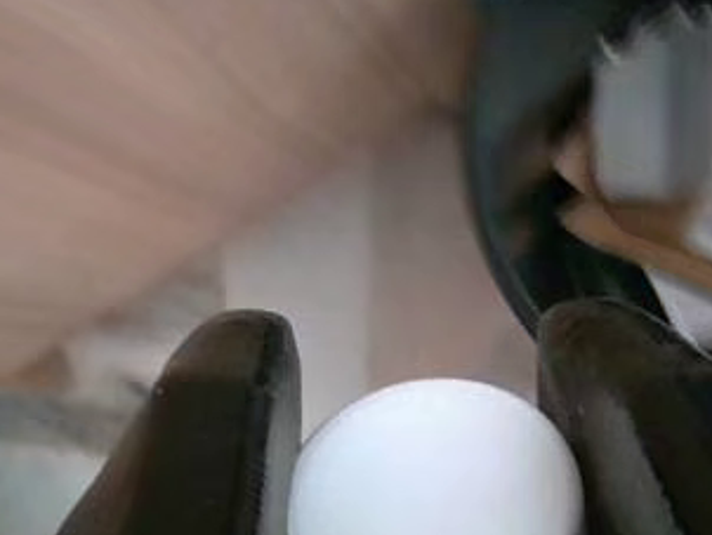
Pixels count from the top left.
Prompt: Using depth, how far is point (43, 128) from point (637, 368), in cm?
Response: 33.2 cm.

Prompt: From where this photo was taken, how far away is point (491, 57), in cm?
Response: 39.1 cm.

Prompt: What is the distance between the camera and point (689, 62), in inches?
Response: 19.4 in.

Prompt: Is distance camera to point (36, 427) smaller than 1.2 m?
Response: Yep.

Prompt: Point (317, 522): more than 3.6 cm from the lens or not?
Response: Yep.

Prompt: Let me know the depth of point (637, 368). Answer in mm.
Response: 77 mm.

